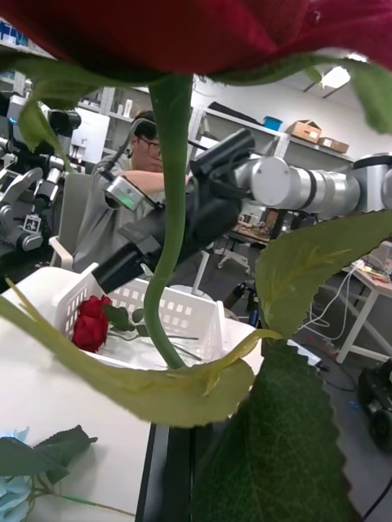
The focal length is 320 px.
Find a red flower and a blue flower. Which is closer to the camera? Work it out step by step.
Red flower: at (91, 325), depth ≈ 67.0 cm
Blue flower: at (14, 499), depth ≈ 34.5 cm
Comparison: 34.5 < 67.0
Answer: blue flower
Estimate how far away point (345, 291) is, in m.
4.100
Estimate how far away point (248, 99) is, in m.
5.617
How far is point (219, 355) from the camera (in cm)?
66.7
